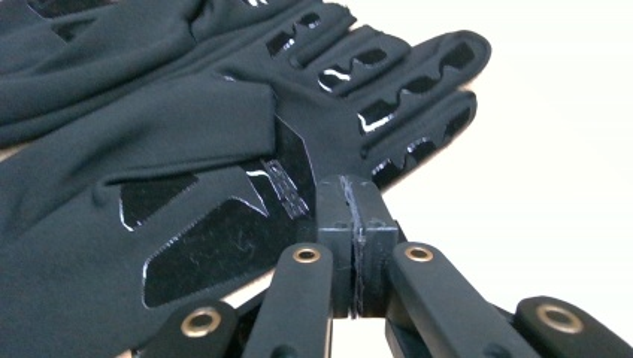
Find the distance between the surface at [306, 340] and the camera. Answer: Its depth is about 4.7cm.
